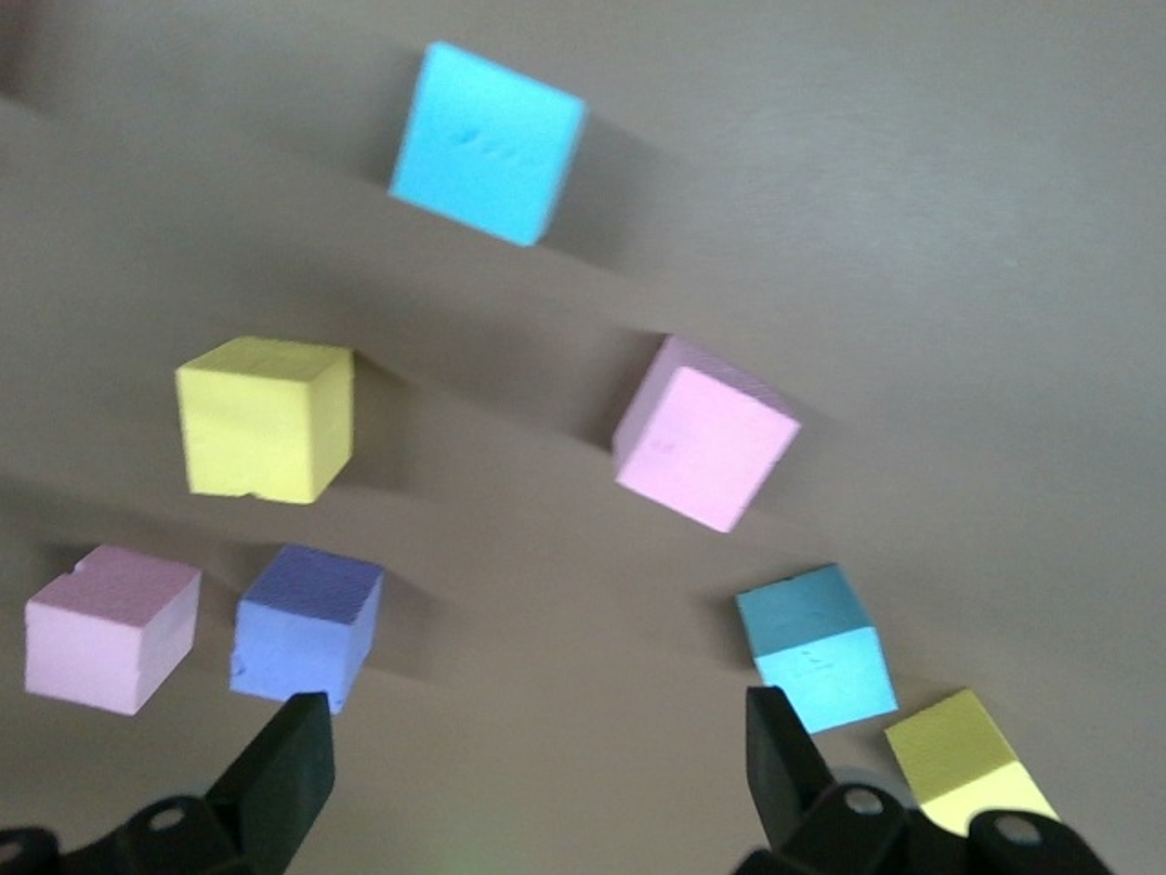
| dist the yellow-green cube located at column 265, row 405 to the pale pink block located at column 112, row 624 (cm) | 16 |
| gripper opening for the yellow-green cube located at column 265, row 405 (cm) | 8 |
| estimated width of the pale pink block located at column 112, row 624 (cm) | 9 |
